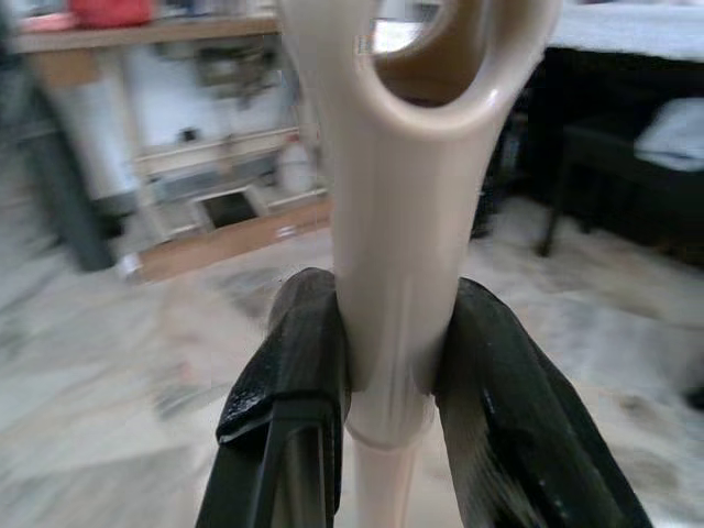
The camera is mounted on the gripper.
* **pixel column 408, row 266 depth estimate:** 67 mm.
* **sensor-to-pixel column 442, row 182 distance:** 60 mm.
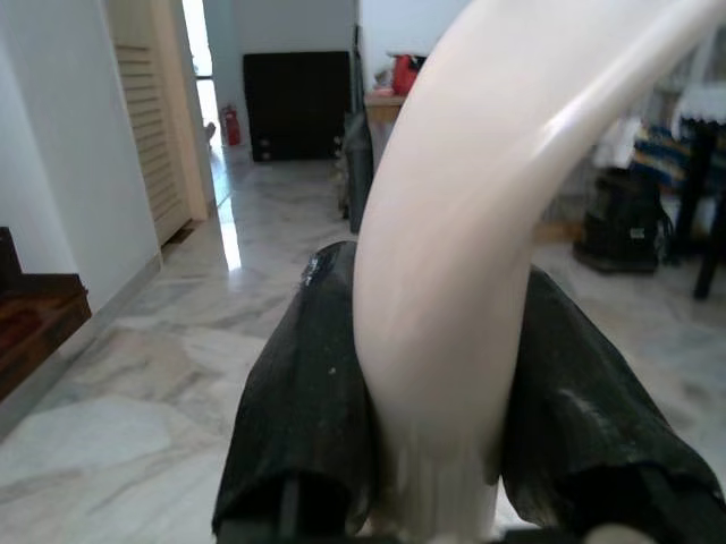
* **pixel column 22, row 499 depth estimate:** 955 mm.
* **sensor-to-pixel column 670, row 509 distance:** 65 mm.
